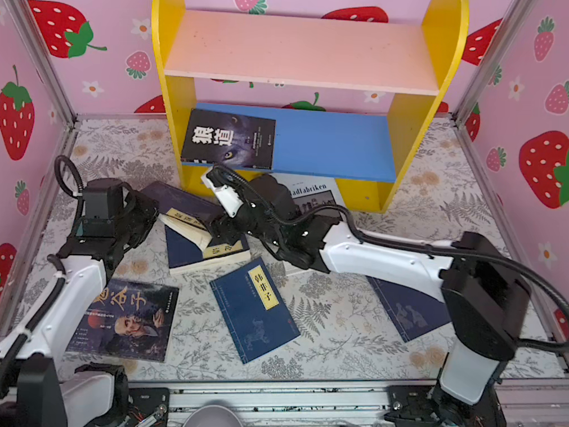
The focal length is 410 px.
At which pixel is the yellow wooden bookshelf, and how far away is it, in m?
(189, 47), 0.793 m
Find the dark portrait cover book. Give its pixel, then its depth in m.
(133, 320), 0.849 m
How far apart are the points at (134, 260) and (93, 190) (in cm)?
34.9
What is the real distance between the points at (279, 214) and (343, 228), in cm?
9.6
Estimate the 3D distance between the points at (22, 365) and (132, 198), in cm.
37.1
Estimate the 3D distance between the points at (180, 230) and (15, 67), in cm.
58.7
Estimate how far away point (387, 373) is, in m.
0.797
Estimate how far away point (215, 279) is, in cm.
91.8
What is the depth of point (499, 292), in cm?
48.9
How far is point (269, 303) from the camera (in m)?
0.871
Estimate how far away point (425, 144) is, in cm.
117.9
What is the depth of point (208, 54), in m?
0.784
